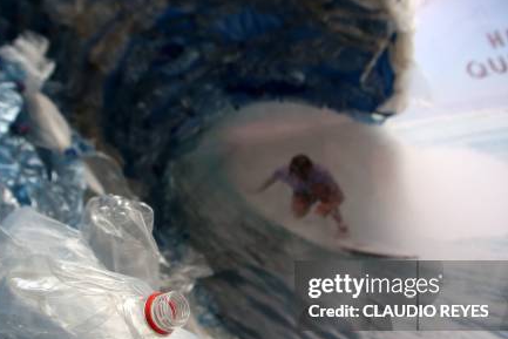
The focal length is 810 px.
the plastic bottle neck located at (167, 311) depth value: 47.6 cm
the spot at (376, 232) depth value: 71.0 cm
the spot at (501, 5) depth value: 67.3 cm
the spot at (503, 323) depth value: 58.9 cm
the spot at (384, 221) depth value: 71.3 cm
